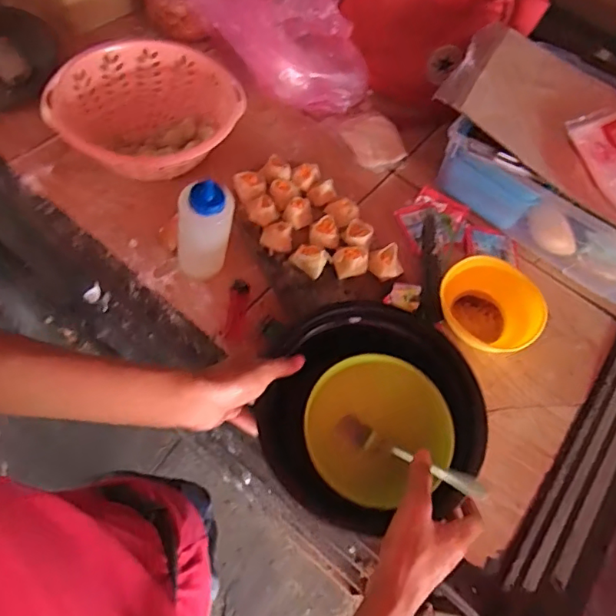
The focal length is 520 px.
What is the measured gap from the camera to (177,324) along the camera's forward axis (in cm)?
65.1

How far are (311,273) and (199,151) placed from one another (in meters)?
0.217

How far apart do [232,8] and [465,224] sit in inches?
18.61

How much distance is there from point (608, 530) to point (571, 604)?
0.066 meters

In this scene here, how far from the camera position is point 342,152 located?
815 millimetres

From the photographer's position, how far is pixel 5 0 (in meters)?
0.828

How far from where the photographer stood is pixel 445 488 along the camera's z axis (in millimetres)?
520

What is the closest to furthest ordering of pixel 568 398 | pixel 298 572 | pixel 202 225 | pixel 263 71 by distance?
pixel 202 225
pixel 568 398
pixel 263 71
pixel 298 572

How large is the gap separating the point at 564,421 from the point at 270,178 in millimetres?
496

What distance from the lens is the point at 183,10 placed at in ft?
2.730

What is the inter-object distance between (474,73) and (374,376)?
44.7cm

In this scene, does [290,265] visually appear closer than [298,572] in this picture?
Yes

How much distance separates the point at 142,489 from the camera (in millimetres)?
499

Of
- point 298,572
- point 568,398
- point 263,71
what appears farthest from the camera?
point 298,572

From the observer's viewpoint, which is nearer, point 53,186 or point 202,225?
point 202,225

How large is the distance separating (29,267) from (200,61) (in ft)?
2.186

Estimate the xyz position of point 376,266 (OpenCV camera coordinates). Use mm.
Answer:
(92, -57, 696)

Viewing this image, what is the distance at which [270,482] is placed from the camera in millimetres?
910

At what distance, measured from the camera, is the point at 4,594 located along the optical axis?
0.244 metres

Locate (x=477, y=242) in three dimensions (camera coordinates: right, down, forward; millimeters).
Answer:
(252, -99, 772)

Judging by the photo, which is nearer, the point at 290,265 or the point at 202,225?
the point at 202,225

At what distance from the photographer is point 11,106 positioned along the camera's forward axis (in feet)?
2.452

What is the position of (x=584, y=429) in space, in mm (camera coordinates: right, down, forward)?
(328, 142, 637)
